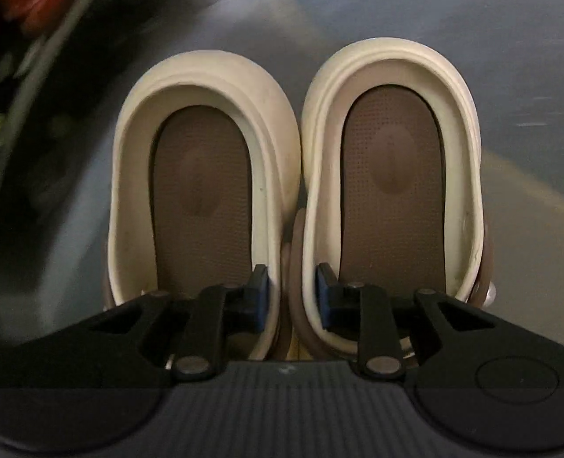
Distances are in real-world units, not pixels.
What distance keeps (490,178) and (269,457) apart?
0.918ft

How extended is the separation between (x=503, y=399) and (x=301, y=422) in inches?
1.46

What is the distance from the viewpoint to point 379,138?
0.143m

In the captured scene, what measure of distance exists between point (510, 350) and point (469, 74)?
0.297 m

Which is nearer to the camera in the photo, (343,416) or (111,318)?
(343,416)

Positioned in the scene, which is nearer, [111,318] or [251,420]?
[251,420]

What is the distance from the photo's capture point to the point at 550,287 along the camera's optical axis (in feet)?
0.665

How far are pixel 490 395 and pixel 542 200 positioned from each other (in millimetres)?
253

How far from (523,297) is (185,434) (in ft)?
0.900

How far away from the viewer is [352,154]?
14.5 centimetres

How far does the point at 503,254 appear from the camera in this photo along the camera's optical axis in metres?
0.228

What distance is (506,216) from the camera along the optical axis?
0.230 metres

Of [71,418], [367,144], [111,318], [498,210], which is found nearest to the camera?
[71,418]

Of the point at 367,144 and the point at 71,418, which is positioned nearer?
the point at 71,418

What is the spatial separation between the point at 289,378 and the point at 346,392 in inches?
0.45

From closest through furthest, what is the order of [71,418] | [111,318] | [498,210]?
[71,418] → [111,318] → [498,210]

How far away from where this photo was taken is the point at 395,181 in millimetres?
144

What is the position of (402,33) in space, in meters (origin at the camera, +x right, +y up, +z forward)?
(0.133, 0.214, 0.299)

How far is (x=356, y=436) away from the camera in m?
0.044

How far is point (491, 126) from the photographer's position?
243 millimetres

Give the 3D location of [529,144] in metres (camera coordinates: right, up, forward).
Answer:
(0.219, 0.071, 0.223)

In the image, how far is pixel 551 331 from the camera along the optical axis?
0.195m

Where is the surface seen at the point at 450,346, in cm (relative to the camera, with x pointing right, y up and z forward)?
(3.7, -2.6, 6.2)
